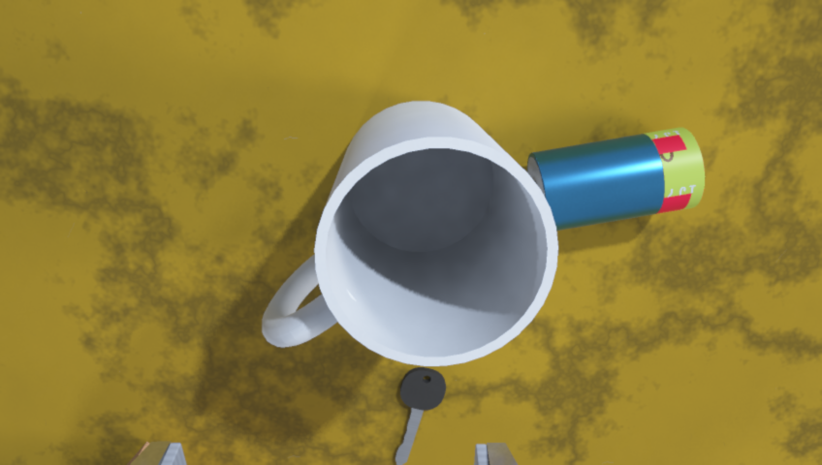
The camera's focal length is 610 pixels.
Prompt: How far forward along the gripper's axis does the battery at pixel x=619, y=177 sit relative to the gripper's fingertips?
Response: Along the gripper's pointing direction, the battery at pixel x=619, y=177 lies ahead of the fingertips by 123 mm.

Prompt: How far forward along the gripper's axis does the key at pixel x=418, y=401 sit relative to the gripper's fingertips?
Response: Along the gripper's pointing direction, the key at pixel x=418, y=401 lies ahead of the fingertips by 125 mm.

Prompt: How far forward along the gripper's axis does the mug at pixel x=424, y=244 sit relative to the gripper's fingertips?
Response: Along the gripper's pointing direction, the mug at pixel x=424, y=244 lies ahead of the fingertips by 140 mm.

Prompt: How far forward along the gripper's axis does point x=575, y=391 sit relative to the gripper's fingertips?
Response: Along the gripper's pointing direction, point x=575, y=391 lies ahead of the fingertips by 131 mm.

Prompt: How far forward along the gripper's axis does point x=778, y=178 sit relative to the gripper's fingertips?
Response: Along the gripper's pointing direction, point x=778, y=178 lies ahead of the fingertips by 156 mm.

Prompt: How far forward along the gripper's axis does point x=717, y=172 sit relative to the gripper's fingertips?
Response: Along the gripper's pointing direction, point x=717, y=172 lies ahead of the fingertips by 155 mm.

